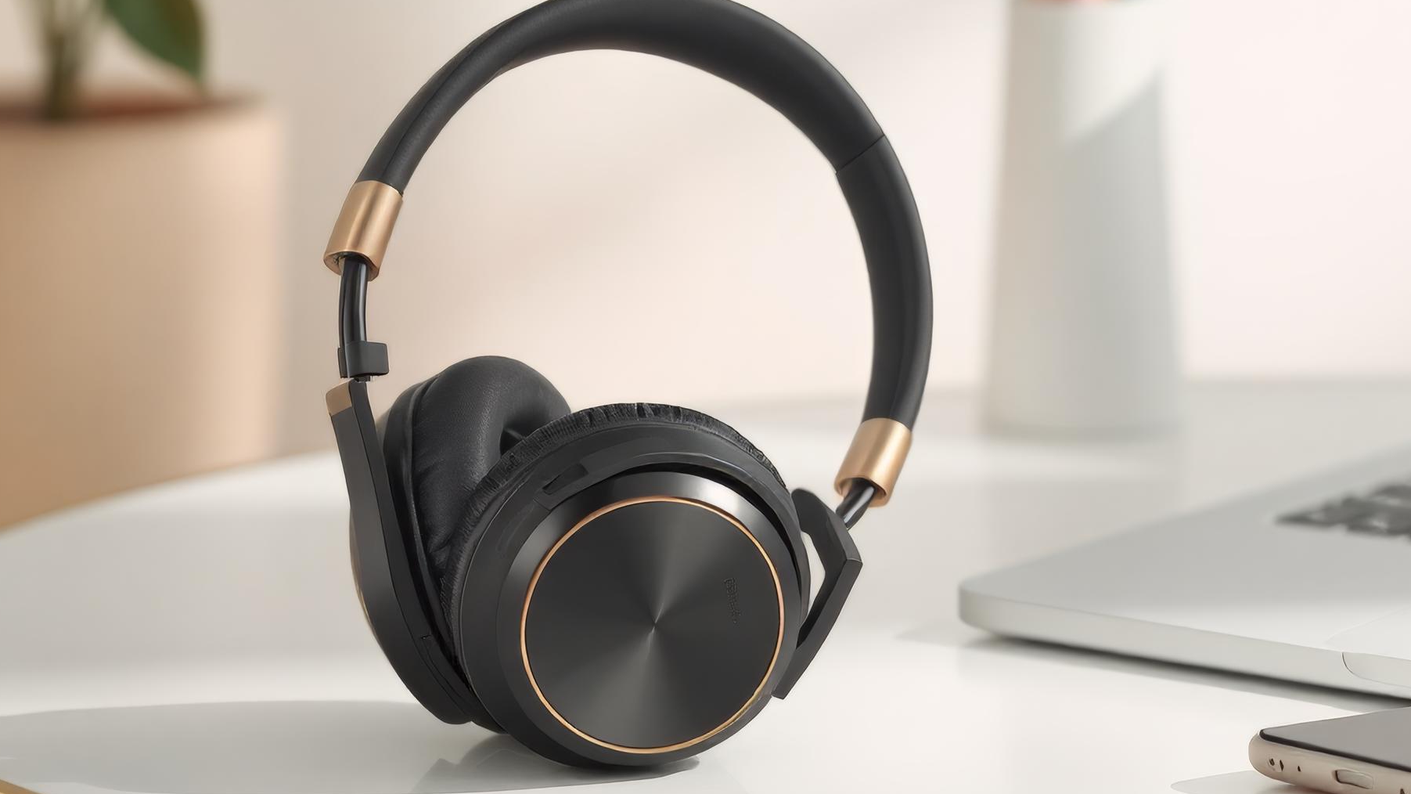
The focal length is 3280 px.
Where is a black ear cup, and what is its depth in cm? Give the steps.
Location: (626, 585)
Edges: (479, 699), (773, 470)
Apparent size = √((773 − 479)² + (699 − 470)²) = 373 px
True size ≈ 8.2 cm
Depth = focal length × true size / apparent size = 3280 × 8.2 / 373 = 72.1 cm
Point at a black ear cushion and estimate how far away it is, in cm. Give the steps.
Location: (545, 449)
Edges: (427, 555), (700, 412)
Apparent size = √((700 − 427)² + (555 − 412)²) = 308 px
True size ≈ 6.9 cm
Depth = focal length × true size / apparent size = 3280 × 6.9 / 308 = 73.5 cm
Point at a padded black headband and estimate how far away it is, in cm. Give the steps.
Location: (742, 67)
Edges: (455, 55), (919, 221)
Apparent size = √((919 − 455)² + (221 − 55)²) = 493 px
True size ≈ 11.7 cm
Depth = focal length × true size / apparent size = 3280 × 11.7 / 493 = 77.8 cm
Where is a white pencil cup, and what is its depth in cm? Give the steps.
Location: (1081, 225)
Edges: (1081, 431), (1085, 1)
Apparent size = √((1085 − 1081)² + (431 − 1)²) = 430 px
True size ≈ 15.2 cm
Depth = focal length × true size / apparent size = 3280 × 15.2 / 430 = 115.9 cm
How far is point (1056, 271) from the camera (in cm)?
115.5
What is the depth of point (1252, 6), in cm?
185.7
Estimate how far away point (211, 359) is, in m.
1.71
